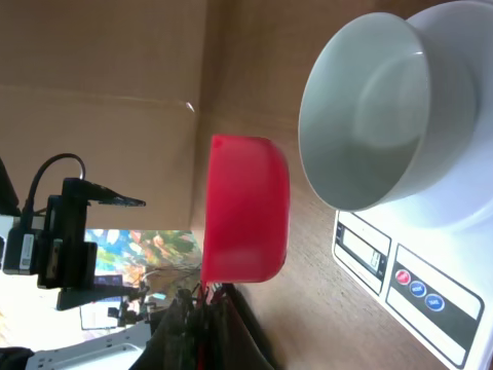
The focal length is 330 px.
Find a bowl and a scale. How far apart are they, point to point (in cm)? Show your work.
Bowl: at (387, 111), depth ≈ 23.5 cm
Scale: at (438, 250), depth ≈ 21.7 cm
Offset in the image plane ≈ 9.8 cm
Depth offset = 23.5 - 21.7 = 1.8 cm
Distance = √(offset in the image plane² + depth offset²) = √(9.8² + 1.8²) = 10.0 cm
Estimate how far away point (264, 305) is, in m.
0.531
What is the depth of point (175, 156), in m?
1.029
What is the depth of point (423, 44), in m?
0.159
